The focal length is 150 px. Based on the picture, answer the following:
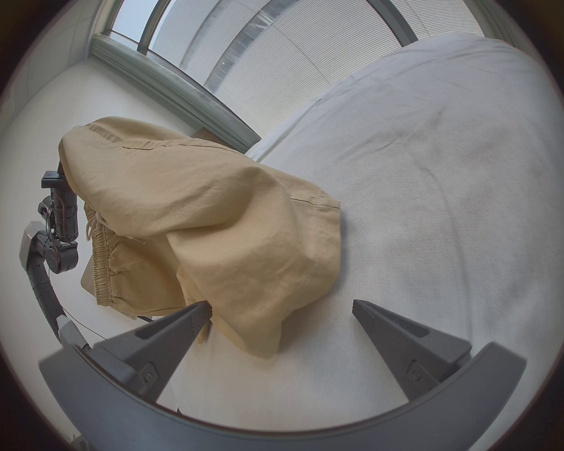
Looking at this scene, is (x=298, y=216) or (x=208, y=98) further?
(x=208, y=98)

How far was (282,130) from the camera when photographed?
2.309 ft

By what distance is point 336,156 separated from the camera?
219mm

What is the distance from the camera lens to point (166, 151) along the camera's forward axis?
0.359ft

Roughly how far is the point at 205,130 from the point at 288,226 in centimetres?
152.9

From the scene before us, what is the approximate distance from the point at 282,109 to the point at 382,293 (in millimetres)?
1318

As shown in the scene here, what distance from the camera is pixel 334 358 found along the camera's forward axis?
0.272ft

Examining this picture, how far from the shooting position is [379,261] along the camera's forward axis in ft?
0.333

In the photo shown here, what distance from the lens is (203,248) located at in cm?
8.2

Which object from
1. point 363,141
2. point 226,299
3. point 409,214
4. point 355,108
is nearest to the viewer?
point 226,299

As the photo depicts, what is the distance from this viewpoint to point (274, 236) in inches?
3.39

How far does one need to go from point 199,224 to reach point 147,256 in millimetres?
241

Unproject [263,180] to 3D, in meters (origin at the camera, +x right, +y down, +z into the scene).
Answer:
(-0.013, -0.031, 0.102)

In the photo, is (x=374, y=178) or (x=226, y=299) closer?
(x=226, y=299)

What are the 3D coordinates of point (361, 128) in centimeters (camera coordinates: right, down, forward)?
(13.3, -16.3, 21.0)

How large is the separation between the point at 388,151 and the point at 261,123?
50.68 inches

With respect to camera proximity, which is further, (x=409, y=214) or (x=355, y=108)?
(x=355, y=108)

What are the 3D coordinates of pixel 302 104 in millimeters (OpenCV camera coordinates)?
(151, -897, 943)

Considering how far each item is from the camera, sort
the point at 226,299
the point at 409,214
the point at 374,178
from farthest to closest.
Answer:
the point at 374,178
the point at 409,214
the point at 226,299

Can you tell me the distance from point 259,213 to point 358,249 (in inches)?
3.46

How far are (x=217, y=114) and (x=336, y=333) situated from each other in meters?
1.451

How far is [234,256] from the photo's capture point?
8.0 centimetres

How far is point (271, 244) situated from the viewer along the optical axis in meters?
0.084
